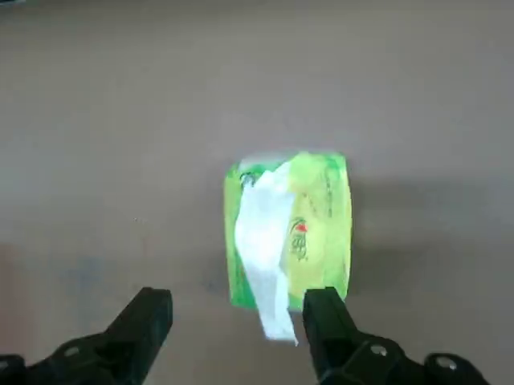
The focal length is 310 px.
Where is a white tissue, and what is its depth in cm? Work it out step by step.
Pixel: (263, 232)
Opposite edges: (263, 173), (267, 336)
Apparent size = sqrt((267 - 263)^2 + (336 - 173)^2) = 163 px
Actual size: about 12.8 cm
Depth = focal length * actual size / apparent size = 310 * 12.8 / 163 = 24.3 cm
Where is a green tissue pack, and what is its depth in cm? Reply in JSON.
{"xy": [301, 232], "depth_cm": 25.1}
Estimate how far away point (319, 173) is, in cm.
25.2
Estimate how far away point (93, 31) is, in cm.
33.5
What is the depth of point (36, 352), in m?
0.38
